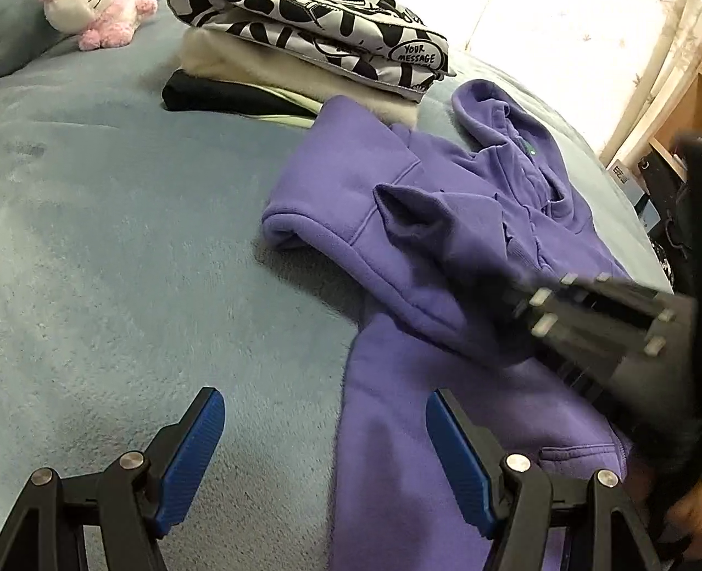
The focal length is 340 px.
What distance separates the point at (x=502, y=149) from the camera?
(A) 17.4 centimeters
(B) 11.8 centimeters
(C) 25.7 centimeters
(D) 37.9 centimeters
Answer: D
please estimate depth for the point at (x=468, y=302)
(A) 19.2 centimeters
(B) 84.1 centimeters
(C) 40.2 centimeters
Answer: A
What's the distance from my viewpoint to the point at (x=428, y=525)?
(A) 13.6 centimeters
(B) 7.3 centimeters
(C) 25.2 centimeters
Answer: A
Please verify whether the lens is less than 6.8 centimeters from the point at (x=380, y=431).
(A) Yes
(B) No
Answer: B
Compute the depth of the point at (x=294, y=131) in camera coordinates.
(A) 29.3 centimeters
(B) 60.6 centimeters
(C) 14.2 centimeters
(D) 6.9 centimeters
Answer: A
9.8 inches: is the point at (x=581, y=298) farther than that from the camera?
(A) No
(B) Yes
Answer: A
